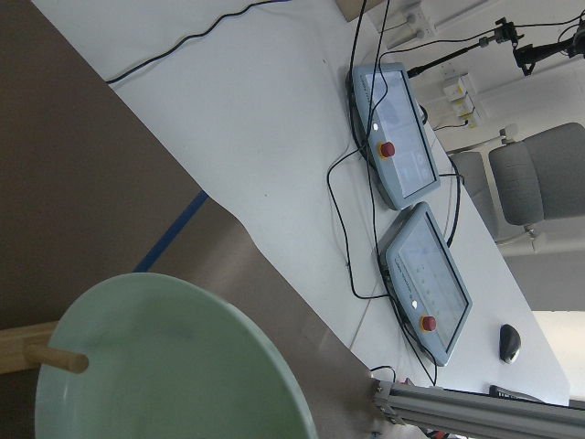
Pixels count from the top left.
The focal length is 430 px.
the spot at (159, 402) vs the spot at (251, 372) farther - the spot at (159, 402)
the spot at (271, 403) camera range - 0.196 m
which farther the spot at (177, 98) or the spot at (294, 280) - the spot at (294, 280)
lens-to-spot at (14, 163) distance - 0.332 m
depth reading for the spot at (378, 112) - 0.860 m
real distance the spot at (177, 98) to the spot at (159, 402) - 0.429 m
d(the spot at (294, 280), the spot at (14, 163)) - 0.426 m
